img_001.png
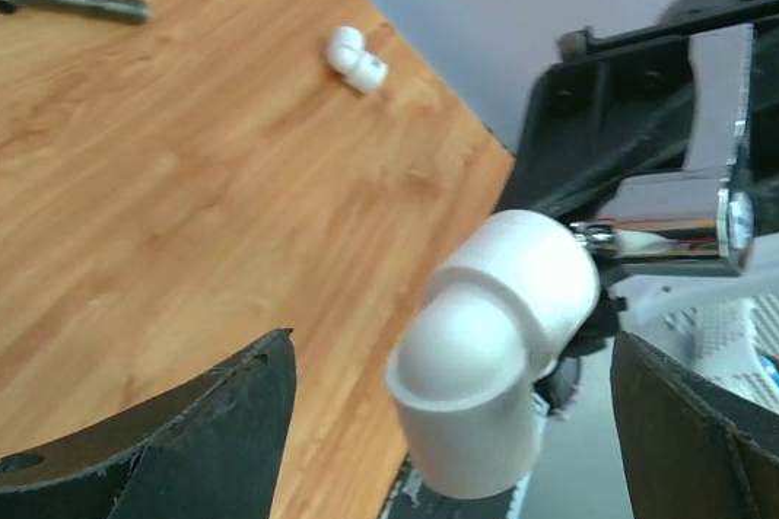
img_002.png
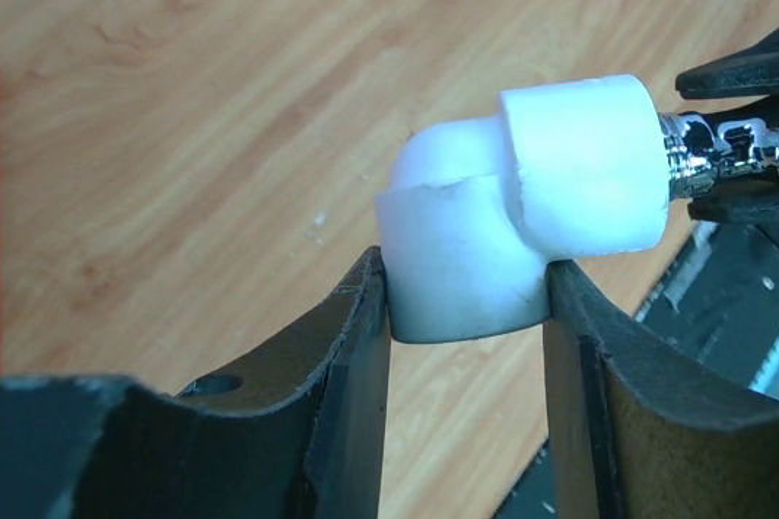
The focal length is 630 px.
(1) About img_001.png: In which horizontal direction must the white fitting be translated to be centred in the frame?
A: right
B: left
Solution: B
